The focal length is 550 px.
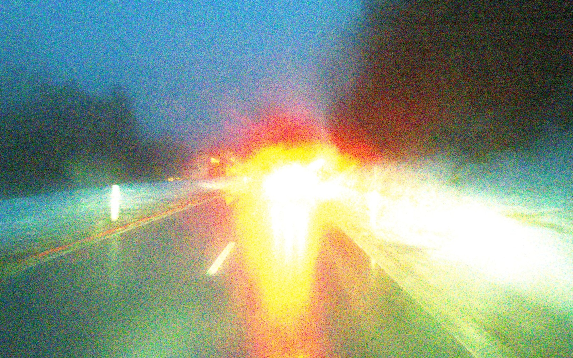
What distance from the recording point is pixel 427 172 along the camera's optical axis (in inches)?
757

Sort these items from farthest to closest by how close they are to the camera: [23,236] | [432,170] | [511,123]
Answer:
[432,170]
[511,123]
[23,236]

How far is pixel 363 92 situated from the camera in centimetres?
3751

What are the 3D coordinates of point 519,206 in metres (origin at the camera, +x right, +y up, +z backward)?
(4.39, -0.49, -10.27)

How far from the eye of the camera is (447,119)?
65.8 ft

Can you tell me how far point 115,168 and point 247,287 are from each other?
359 inches

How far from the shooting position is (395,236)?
46.5 ft

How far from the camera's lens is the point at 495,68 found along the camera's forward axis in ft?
60.9

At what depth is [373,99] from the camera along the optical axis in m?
39.0

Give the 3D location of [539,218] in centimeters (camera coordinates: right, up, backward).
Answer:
(429, -65, -926)

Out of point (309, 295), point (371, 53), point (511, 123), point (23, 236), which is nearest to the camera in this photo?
point (309, 295)

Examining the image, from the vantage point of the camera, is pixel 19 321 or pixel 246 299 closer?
pixel 19 321

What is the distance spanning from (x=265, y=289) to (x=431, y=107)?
55.7 ft

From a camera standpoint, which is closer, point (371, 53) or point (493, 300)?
point (493, 300)

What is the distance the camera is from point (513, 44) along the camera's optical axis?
1431cm

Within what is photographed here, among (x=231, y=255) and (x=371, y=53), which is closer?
(x=231, y=255)

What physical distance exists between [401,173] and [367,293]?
15.9 m

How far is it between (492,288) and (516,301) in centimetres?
79

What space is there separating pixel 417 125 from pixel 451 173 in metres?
8.07

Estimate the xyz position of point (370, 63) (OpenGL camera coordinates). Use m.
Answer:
(4.52, 5.89, -29.36)

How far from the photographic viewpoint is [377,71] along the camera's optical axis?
2917 centimetres

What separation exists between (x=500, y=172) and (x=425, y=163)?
24.0ft

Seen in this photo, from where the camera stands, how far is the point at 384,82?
2951cm
